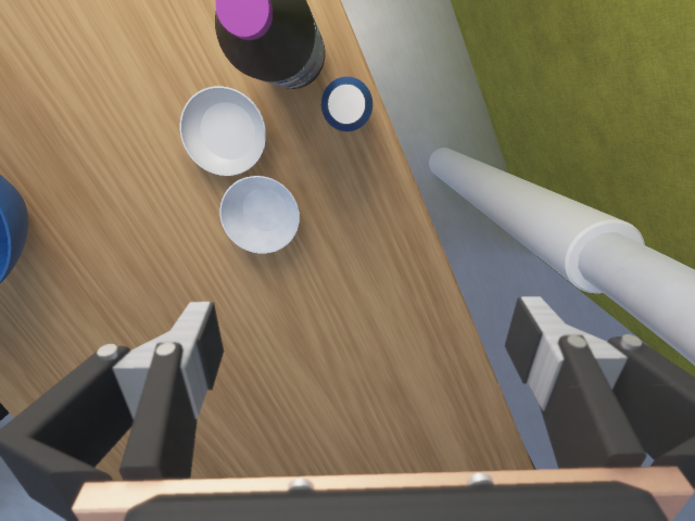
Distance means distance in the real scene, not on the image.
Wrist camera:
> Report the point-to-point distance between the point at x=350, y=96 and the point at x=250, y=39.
Around 107 millimeters.
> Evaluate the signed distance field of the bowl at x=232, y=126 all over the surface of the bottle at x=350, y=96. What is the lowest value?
Around 64 millimeters.
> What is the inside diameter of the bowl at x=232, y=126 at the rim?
Around 86 millimeters.
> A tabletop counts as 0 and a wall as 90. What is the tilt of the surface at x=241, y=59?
Around 63°.
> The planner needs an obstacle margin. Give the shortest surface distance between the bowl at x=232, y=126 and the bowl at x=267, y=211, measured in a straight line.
Around 7 millimeters.
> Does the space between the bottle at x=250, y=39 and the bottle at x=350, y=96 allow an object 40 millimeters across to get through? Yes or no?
No.
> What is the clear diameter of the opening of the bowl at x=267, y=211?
Around 84 millimeters.
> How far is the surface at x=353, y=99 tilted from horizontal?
Around 0°.
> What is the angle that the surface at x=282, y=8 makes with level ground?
Around 63°.
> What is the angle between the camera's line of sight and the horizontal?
Around 70°.
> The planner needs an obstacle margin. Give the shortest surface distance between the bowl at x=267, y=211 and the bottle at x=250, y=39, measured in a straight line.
Around 90 millimeters.
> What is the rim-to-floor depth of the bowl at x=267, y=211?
Around 28 millimeters.
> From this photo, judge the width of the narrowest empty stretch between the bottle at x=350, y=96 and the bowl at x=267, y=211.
Around 82 millimeters.
